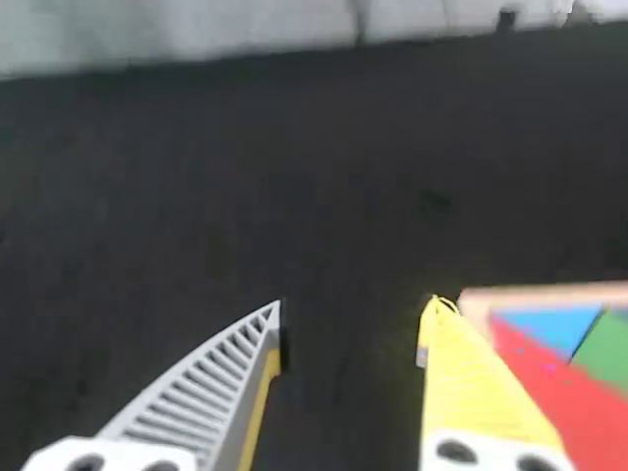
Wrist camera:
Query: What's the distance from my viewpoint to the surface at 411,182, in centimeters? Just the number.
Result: 27.0
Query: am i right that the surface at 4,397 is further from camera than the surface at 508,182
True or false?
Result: False
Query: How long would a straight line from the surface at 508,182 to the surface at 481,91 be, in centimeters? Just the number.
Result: 10.0
